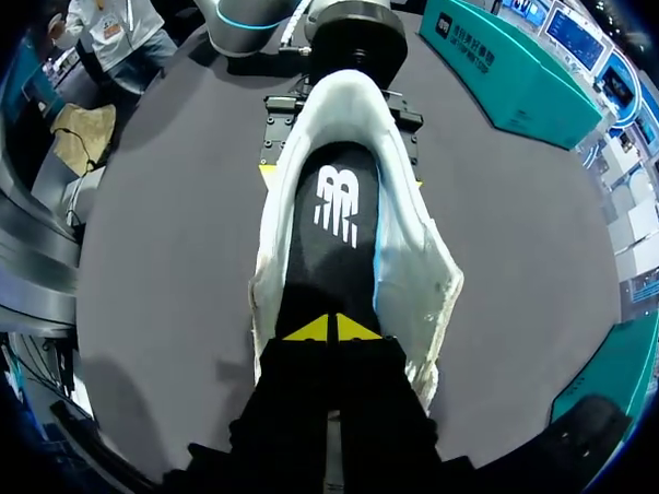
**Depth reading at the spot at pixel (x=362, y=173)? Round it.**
15 cm

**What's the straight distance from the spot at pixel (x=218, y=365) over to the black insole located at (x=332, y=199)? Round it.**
16 cm

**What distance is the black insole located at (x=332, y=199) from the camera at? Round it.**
15 cm

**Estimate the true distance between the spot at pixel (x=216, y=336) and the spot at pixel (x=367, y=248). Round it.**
14 cm

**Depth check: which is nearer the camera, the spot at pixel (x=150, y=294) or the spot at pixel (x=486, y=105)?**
the spot at pixel (x=150, y=294)

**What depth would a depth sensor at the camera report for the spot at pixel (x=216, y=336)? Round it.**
17 cm

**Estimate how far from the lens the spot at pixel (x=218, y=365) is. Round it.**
16 cm

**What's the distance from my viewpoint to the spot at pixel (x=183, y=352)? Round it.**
16 cm

